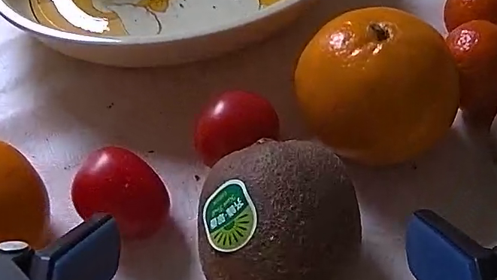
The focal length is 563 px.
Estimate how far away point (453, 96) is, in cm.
19.9
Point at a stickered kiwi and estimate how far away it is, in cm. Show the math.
Position in the image: (278, 235)
Edges: (197, 237), (362, 237)
Size in the image = 362 - 197 = 165 px
True size: about 3.9 cm
Depth = focal length * true size / size in the image = 563 * 3.9 / 165 = 13.3 cm
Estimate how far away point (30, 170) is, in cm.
18.4
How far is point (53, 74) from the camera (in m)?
0.25
